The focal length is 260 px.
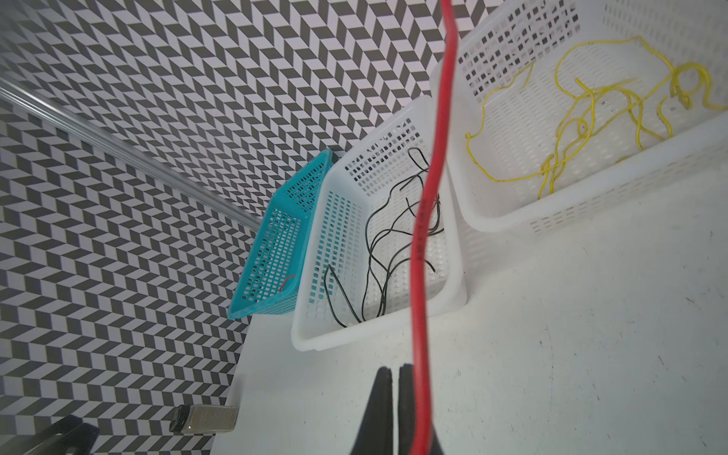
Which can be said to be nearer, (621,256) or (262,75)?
(621,256)

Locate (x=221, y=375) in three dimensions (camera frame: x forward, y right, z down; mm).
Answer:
(660, -427, 346)

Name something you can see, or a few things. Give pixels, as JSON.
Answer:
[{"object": "red cable", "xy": [420, 242]}]

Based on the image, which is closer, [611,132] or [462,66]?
[611,132]

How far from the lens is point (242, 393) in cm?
58.6

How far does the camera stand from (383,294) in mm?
428

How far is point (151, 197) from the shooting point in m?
0.674

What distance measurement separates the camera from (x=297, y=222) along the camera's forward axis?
746mm

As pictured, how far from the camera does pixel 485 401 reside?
271mm

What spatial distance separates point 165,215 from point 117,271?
0.550 feet

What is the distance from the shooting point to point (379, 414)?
6.9 cm

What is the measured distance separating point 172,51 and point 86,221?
40.9 cm

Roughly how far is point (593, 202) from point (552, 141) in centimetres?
11.7

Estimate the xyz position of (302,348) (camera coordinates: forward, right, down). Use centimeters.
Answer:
(34.3, -11.2, 14.6)

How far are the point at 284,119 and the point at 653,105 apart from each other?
1.940 feet

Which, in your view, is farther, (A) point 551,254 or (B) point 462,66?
(B) point 462,66

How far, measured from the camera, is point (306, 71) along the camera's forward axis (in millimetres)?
480

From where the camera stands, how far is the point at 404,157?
48.9cm
